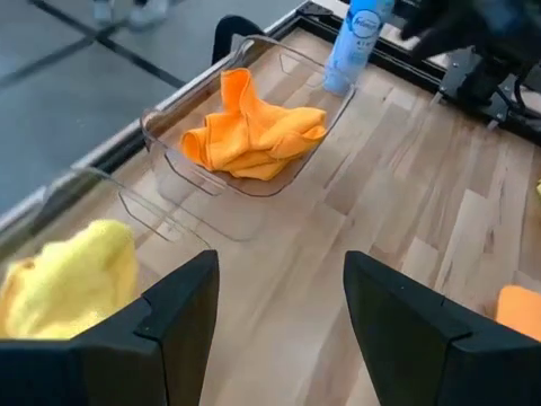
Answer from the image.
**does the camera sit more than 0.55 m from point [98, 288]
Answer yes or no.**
No

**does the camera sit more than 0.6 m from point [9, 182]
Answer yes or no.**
Yes

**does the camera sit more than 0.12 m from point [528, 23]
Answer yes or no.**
Yes

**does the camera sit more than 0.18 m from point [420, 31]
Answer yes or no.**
Yes

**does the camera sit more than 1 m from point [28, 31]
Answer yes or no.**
Yes

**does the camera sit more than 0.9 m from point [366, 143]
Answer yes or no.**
No

